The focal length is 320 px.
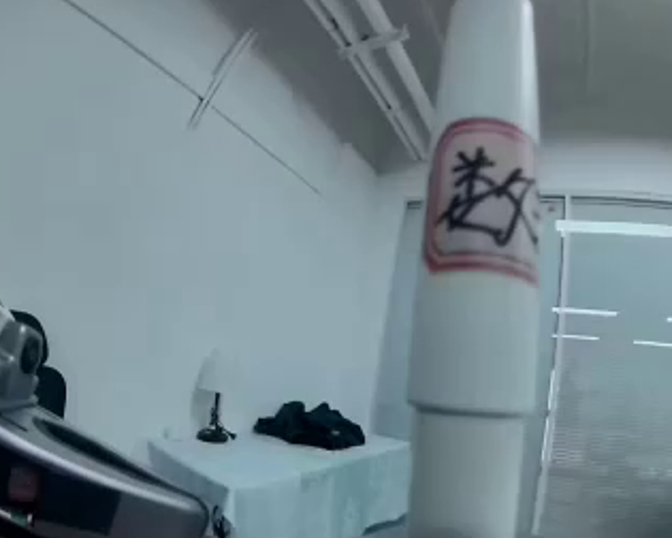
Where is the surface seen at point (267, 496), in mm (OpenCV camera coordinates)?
(-253, 653, 859)

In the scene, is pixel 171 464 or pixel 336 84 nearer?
pixel 171 464

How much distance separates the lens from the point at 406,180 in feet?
7.901

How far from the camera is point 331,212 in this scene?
2.130 m

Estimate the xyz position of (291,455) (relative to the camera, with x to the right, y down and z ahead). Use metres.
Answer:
(-0.219, 0.713, 1.186)

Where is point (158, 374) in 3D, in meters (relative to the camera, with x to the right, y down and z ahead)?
(-0.717, 0.367, 1.257)

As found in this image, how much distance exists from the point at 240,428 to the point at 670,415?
2183mm

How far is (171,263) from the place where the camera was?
1358 mm

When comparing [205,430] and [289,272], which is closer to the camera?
[205,430]

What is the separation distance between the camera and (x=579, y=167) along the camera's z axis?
1689 mm

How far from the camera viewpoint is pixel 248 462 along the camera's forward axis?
1054 mm

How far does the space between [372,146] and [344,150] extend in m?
0.355

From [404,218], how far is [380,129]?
836 mm

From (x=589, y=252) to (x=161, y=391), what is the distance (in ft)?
7.166

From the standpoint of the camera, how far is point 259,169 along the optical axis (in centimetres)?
172.7

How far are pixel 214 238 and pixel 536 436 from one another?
1831 millimetres

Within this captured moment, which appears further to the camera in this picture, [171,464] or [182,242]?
[182,242]

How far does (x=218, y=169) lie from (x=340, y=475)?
1.401m

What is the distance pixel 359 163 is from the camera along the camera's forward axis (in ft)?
7.816

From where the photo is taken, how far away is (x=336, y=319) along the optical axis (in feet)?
6.885

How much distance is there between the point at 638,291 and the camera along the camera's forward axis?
1.215 meters
